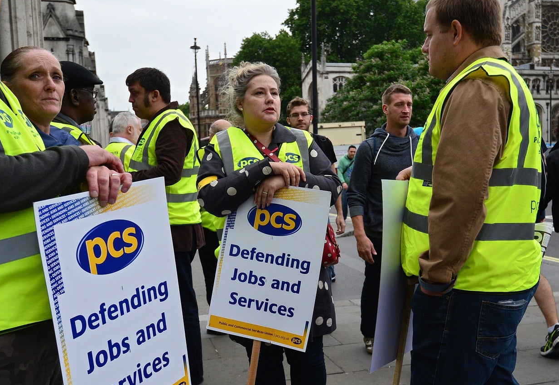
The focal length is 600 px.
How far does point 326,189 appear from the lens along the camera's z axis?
9.95 ft

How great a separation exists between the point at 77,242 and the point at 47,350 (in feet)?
1.08

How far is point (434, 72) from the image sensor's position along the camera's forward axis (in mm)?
2423

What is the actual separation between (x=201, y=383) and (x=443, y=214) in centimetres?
273

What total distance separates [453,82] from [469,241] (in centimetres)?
58

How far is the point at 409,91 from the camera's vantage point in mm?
4722

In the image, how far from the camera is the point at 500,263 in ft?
6.82

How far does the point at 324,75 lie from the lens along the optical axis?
2473 inches

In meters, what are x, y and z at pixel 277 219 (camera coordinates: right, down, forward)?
(-0.01, 0.13, 2.87)

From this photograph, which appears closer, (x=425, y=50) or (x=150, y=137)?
(x=425, y=50)

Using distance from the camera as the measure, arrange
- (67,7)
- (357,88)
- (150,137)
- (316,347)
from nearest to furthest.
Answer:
(316,347) → (150,137) → (67,7) → (357,88)

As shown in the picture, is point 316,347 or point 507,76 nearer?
point 507,76

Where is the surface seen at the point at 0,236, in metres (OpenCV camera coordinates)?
(-0.77, 0.12, 1.68)

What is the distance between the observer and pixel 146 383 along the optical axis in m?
2.11

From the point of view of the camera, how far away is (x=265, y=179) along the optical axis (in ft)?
9.18

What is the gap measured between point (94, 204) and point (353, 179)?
3145 millimetres

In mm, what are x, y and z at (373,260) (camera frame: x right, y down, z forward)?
(752, 541, 4684)

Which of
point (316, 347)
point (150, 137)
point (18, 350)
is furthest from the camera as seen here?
point (150, 137)

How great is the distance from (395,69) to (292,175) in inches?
1614

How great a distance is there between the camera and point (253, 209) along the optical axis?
2874 mm

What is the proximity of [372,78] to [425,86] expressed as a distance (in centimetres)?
379

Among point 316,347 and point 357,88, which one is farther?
point 357,88

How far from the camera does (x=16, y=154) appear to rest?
1.76 meters
